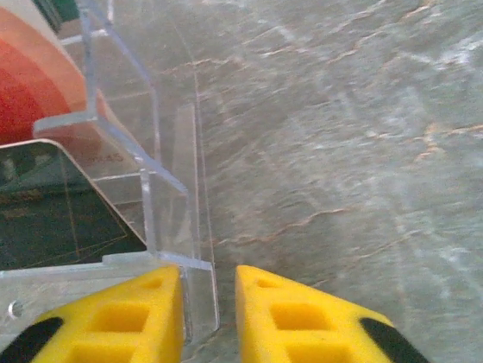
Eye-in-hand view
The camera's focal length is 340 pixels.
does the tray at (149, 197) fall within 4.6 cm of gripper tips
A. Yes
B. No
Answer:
A
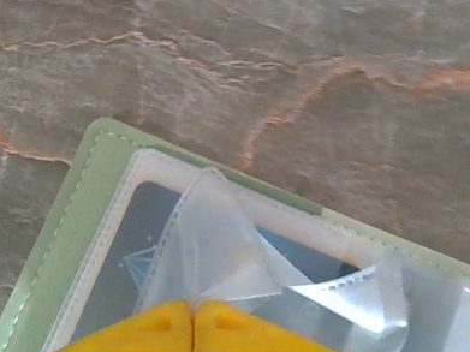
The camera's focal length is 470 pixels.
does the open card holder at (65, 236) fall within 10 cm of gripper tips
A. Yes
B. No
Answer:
A
